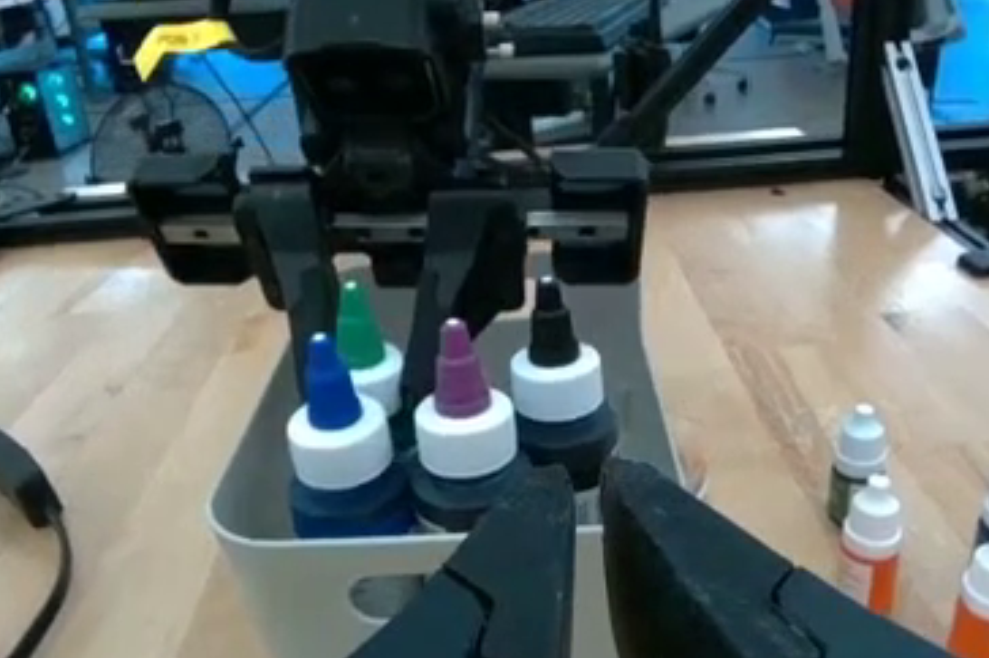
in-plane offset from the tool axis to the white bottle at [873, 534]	Right 0.11 meters, then down 0.11 meters.
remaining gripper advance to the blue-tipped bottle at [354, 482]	0.12 meters.
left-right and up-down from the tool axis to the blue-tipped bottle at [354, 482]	Left 0.05 meters, then down 0.07 meters.
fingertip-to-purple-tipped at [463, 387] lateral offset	Left 0.02 meters.
